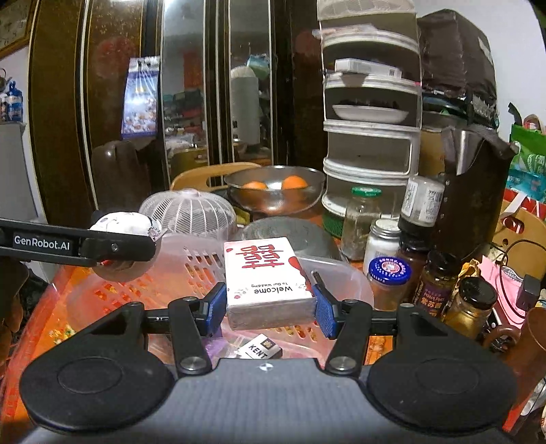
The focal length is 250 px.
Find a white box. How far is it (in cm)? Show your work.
Position in the image: (270, 293)
Opposite edges: (226, 286), (308, 280)
Size in pixels = sqrt((308 - 226)^2 + (286 - 280)^2) = 82 px
Physical size ≈ 4.3 cm
Distance = focal length * physical size / size in pixels = 250 * 4.3 / 82 = 13.1 cm
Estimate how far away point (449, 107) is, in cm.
63.1
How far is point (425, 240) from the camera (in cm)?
35.2
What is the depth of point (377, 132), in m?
0.451
